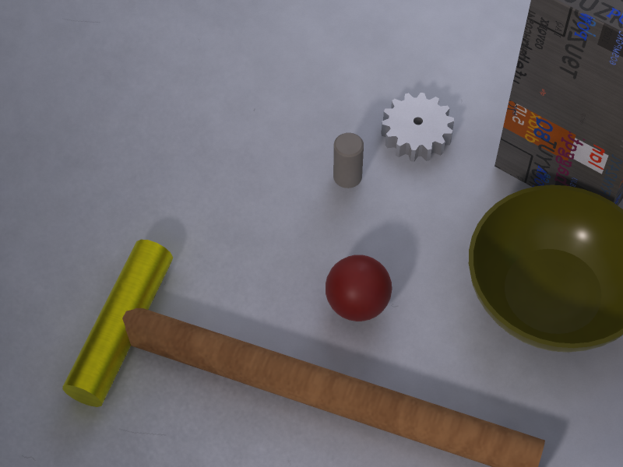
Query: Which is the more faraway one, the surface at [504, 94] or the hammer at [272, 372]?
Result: surface at [504, 94]
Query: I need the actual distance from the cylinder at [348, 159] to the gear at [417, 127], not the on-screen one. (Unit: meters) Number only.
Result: 0.069
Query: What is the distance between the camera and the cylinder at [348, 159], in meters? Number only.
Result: 0.801
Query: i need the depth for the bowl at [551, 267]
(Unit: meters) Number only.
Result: 0.793
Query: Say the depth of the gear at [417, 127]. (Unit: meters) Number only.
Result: 0.841
